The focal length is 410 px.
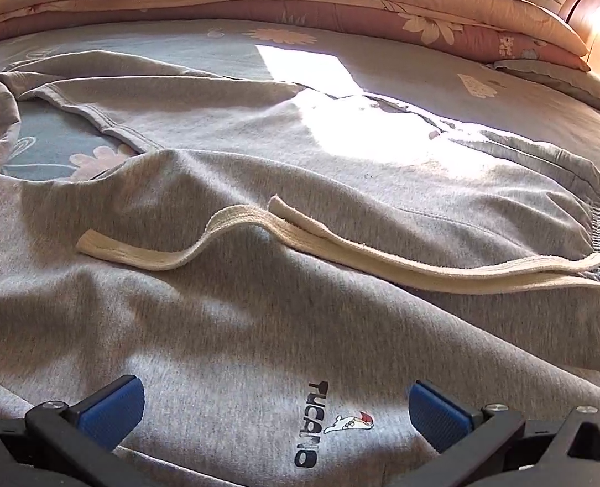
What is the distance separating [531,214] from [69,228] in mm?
321

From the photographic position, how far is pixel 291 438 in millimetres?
146

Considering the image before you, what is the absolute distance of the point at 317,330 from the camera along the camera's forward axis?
190 millimetres

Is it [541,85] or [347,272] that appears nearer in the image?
[347,272]

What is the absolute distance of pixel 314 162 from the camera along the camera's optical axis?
1.098ft

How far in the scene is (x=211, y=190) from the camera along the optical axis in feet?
0.811

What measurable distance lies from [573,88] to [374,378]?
3.451 feet

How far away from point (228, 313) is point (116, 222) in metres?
0.101

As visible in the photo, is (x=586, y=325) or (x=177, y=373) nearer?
(x=177, y=373)

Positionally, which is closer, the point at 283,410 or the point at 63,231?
the point at 283,410

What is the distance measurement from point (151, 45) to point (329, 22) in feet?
1.495

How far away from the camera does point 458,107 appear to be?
20.57 inches

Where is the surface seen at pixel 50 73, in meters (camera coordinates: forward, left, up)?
(0.489, 0.360, 0.263)

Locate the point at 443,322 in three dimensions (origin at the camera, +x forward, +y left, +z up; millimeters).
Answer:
(181, -67, -36)

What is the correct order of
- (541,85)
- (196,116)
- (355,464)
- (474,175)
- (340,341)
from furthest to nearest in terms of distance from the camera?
(541,85) → (196,116) → (474,175) → (340,341) → (355,464)

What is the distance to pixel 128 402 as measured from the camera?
11.0cm

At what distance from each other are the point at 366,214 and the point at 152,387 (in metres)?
0.152

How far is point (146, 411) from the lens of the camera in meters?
0.151

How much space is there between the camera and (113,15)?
3.088 ft

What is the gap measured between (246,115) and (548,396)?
0.374 m

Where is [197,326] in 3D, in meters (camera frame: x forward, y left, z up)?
(0.192, 0.050, -0.040)

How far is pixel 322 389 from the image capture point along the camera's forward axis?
17.0cm

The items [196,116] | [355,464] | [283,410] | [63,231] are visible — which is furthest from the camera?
[196,116]
